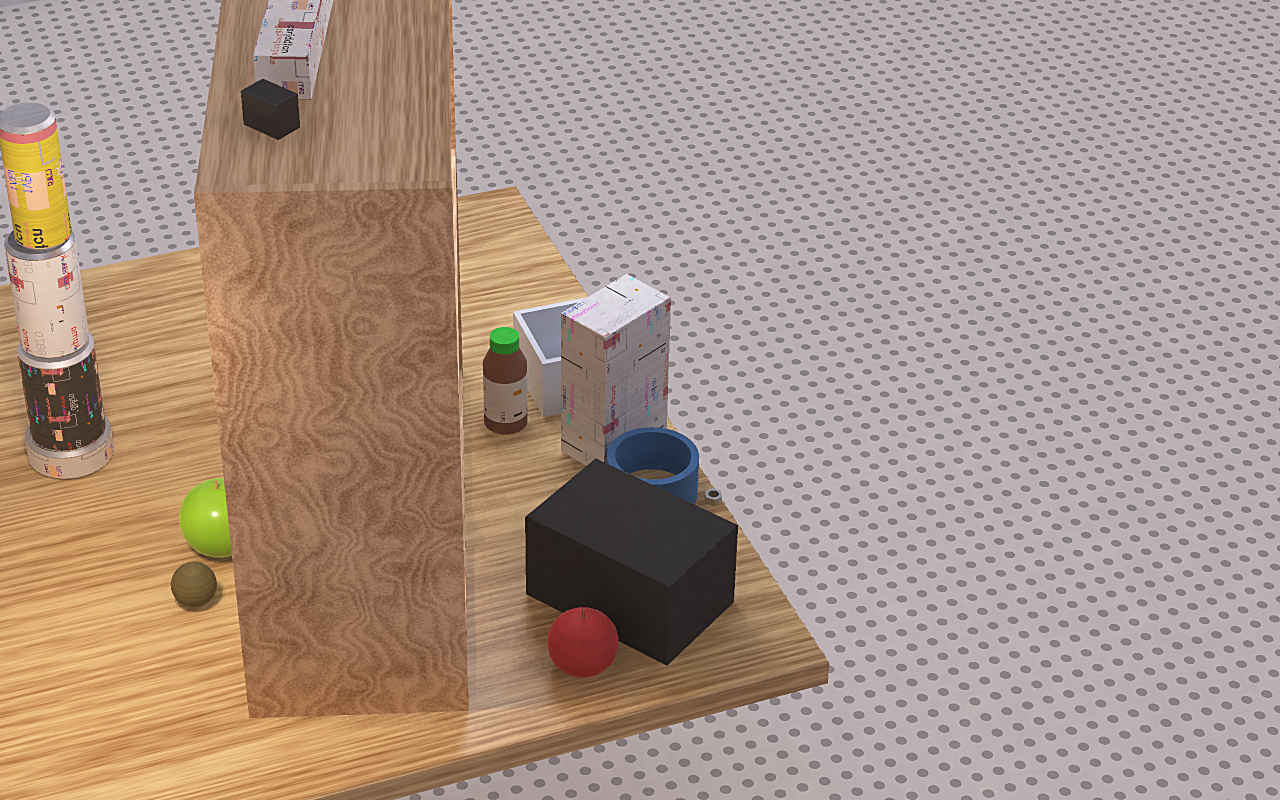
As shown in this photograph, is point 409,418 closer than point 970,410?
Yes

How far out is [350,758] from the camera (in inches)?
86.31

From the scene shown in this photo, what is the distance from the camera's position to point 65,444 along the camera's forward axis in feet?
8.079

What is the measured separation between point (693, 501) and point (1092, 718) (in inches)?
43.15

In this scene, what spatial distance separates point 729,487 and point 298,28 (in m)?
1.818

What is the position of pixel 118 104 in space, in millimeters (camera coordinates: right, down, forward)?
(-963, -546, 4600)

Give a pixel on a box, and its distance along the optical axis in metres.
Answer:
[613, 366], 2.440 metres

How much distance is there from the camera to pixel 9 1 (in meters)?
4.888

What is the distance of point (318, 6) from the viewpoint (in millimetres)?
2052

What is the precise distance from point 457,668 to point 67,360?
20.47 inches

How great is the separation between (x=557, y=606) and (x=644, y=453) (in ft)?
0.756

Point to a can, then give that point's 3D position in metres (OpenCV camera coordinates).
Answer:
(63, 399), at (-0.562, 0.000, 2.430)

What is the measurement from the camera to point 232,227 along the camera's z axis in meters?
1.916

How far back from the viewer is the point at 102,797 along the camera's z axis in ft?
7.052

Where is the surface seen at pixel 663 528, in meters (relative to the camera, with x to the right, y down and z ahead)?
(0.022, 0.119, 2.300)

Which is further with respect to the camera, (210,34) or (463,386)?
(210,34)

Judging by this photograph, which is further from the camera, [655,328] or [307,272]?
[655,328]

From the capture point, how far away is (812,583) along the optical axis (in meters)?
3.569

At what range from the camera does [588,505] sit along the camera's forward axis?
2.324 m
